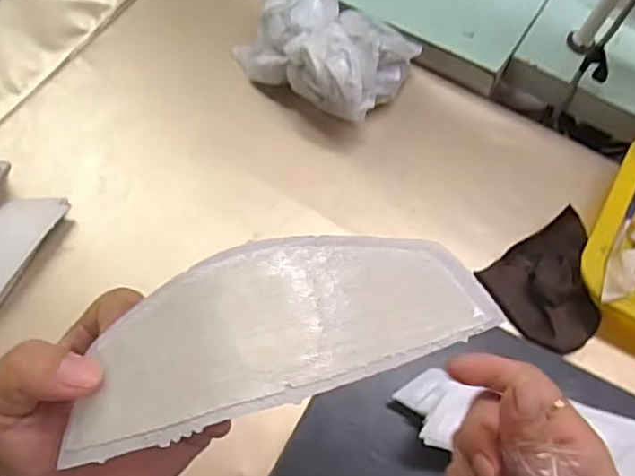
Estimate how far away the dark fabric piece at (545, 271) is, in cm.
53.6
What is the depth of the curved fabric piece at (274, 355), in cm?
23.7
